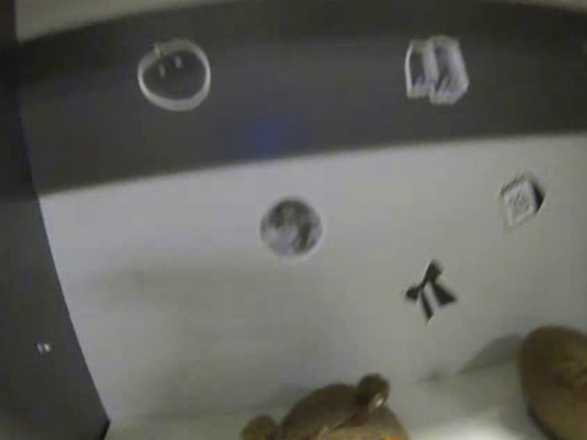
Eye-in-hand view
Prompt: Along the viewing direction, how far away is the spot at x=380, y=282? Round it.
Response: 30 centimetres

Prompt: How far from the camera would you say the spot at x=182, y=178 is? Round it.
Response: 27 centimetres

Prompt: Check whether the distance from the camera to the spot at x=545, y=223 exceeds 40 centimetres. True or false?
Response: false

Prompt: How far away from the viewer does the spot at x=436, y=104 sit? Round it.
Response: 27 centimetres

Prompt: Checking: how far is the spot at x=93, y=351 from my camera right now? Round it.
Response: 28 centimetres

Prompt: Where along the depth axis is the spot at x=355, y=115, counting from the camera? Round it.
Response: 27 centimetres

